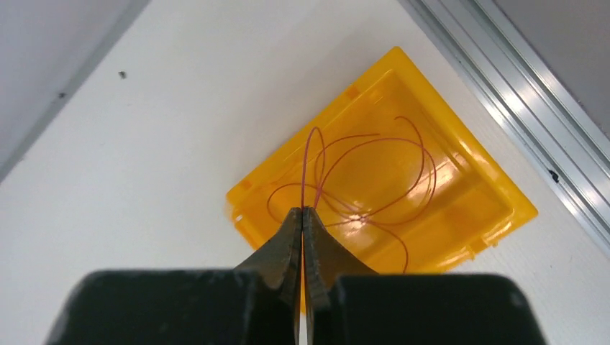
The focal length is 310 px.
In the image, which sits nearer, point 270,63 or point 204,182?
point 270,63

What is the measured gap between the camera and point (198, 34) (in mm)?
279

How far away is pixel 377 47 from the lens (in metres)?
0.243

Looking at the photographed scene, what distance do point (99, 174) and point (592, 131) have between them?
1.422 feet

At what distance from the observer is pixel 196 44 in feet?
0.921

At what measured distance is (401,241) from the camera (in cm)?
25.6

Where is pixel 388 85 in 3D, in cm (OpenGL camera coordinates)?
(5.5, 6.0, -20.8)

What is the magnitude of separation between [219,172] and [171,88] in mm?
93

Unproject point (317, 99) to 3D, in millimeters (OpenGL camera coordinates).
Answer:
(10, 63, -260)

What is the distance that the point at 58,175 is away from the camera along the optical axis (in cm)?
34.0

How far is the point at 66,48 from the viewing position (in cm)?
28.3

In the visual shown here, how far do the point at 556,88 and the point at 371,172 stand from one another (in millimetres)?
141

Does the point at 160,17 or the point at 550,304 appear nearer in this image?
the point at 550,304

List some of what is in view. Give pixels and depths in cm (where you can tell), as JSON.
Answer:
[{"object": "cables", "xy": [305, 169]}, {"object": "yellow bin", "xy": [496, 198], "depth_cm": 17.7}]

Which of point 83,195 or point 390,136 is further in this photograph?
point 83,195

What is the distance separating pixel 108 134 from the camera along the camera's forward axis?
31.7 cm

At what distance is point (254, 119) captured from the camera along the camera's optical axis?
0.905 feet

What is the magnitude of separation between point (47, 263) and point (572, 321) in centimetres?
52.2
